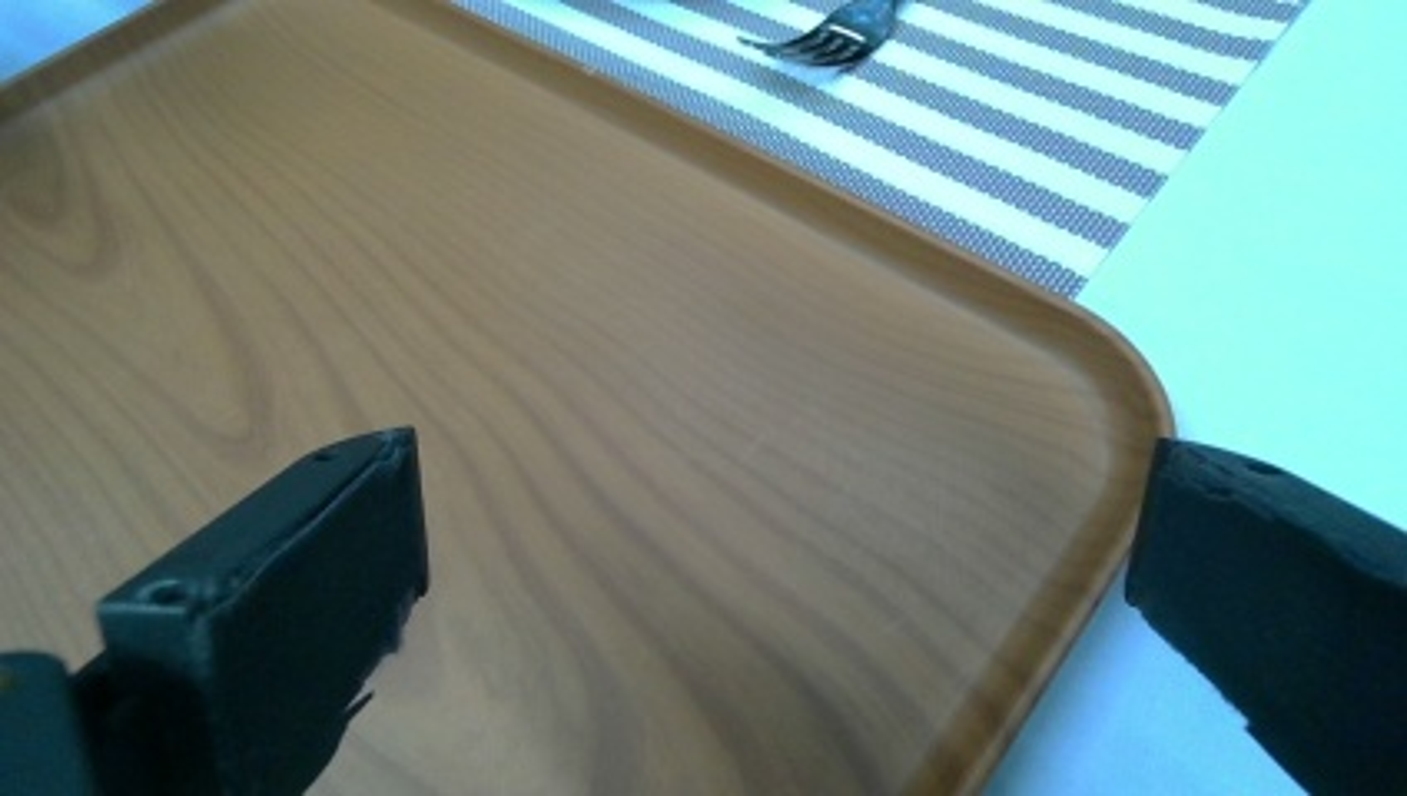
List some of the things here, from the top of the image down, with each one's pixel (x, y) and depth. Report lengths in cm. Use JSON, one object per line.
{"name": "striped placemat", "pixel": [1027, 137], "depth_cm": 20.5}
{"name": "brown wooden tray", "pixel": [741, 475], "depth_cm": 15.7}

